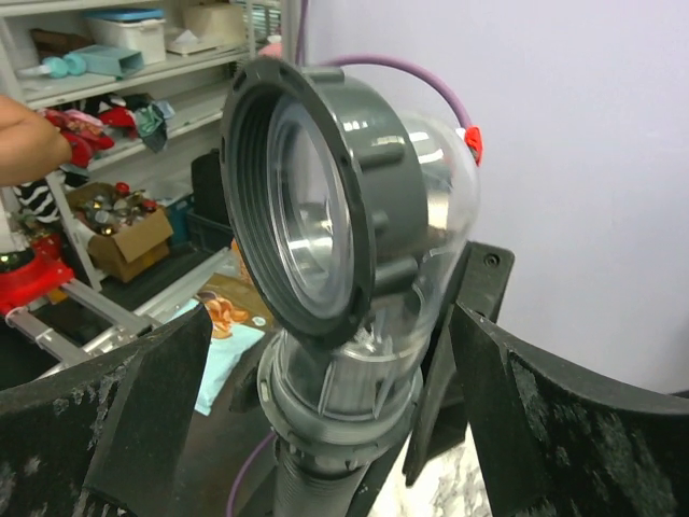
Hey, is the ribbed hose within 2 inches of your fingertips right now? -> no
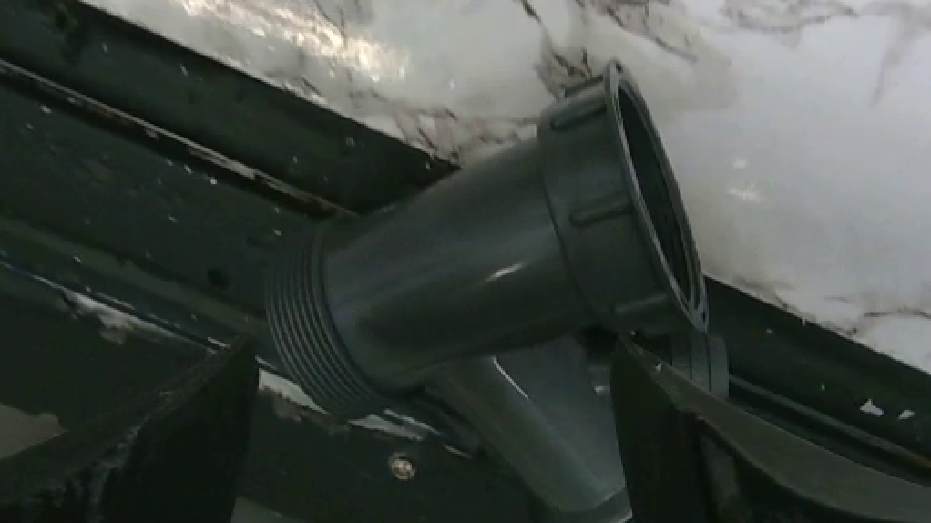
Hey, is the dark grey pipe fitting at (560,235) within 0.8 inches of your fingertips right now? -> no
